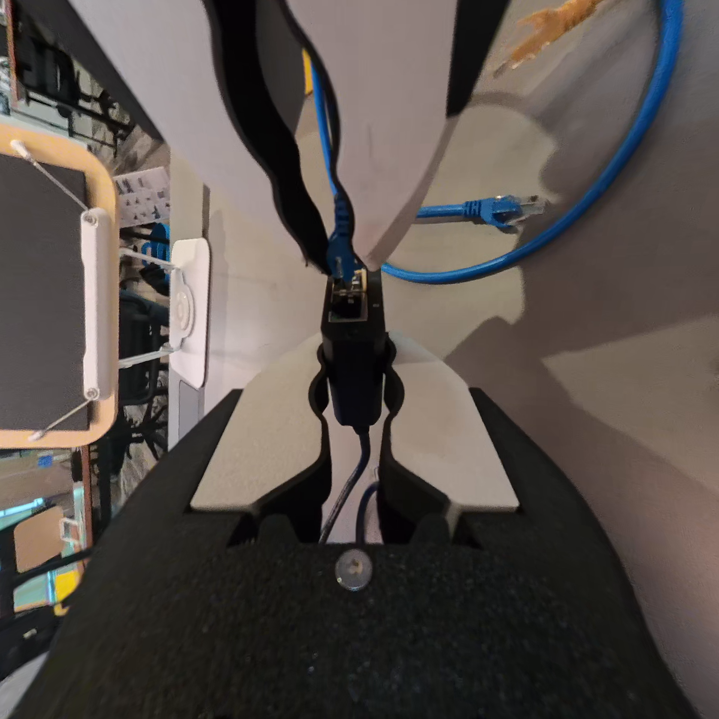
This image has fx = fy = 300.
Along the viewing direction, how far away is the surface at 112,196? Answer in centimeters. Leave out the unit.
33.1

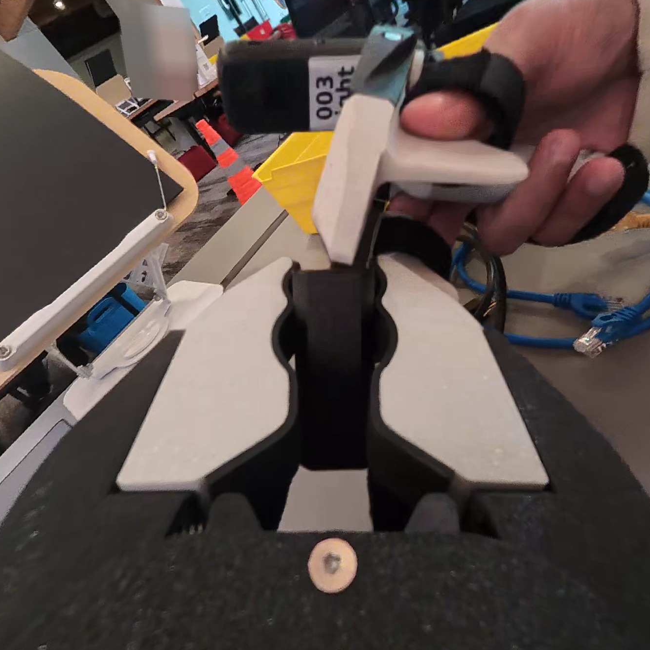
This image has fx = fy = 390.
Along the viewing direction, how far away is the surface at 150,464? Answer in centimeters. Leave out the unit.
6.8

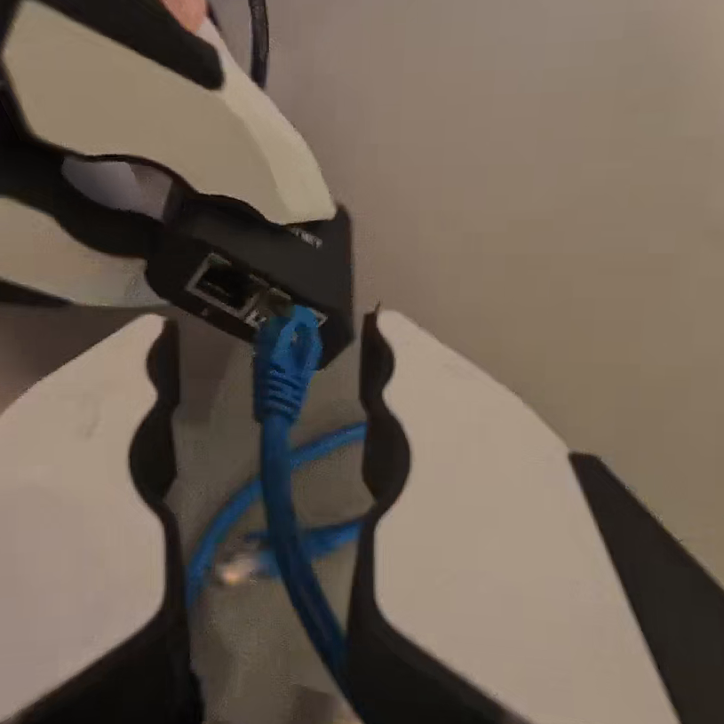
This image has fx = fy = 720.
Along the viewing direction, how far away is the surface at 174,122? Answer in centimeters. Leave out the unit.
14.7

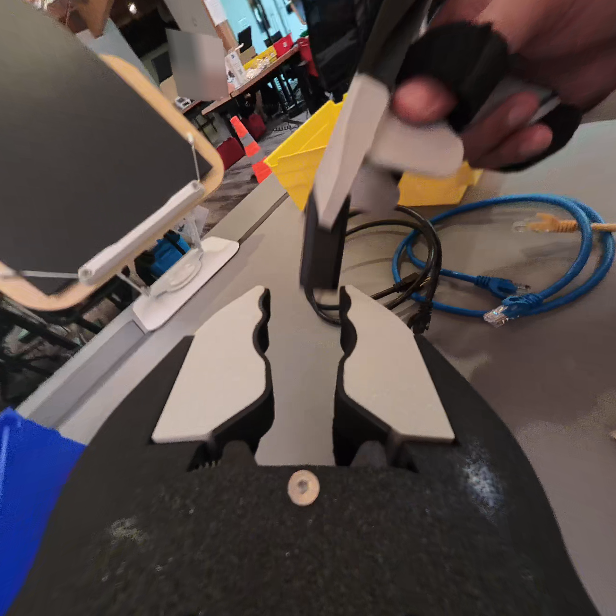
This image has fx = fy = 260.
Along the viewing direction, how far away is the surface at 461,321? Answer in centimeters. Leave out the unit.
21.9

